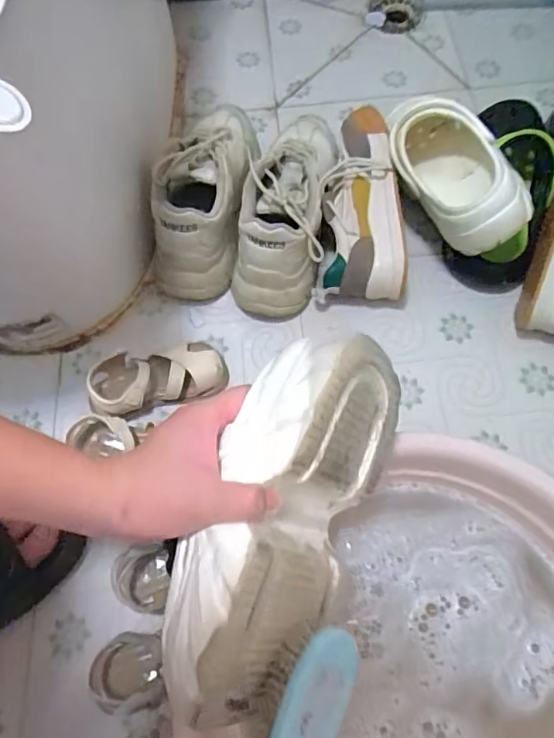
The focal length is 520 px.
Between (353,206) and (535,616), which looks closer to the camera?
(535,616)

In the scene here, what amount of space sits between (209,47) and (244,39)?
2.33 inches

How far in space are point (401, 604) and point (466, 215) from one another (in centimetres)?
39.0

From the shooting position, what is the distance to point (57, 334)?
24.62 inches

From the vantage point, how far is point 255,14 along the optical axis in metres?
0.882

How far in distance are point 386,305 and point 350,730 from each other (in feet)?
1.446

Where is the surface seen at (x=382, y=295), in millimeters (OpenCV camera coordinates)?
(128, -90, 630)

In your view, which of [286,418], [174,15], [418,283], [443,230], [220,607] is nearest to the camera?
[220,607]

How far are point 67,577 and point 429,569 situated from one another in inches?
14.03

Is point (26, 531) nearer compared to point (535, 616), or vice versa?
point (535, 616)

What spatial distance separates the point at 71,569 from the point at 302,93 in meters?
0.738

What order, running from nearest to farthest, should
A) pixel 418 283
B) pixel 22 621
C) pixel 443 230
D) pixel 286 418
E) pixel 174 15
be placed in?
pixel 286 418, pixel 22 621, pixel 443 230, pixel 418 283, pixel 174 15

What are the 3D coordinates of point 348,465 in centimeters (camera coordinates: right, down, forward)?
(4.8, 6.4, 34.7)

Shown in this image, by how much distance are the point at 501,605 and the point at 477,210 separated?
1.240 ft

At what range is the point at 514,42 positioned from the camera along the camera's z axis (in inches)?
32.33

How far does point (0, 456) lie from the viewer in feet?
1.000

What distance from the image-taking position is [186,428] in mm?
348

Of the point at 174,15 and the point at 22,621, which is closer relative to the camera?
the point at 22,621

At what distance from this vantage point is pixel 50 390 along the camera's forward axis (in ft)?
2.104

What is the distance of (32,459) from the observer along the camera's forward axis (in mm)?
311

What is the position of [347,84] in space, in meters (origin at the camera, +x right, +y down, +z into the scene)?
(0.111, -0.452, 0.826)

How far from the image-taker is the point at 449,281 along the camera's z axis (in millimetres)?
656

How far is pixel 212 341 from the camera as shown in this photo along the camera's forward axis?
0.652 metres
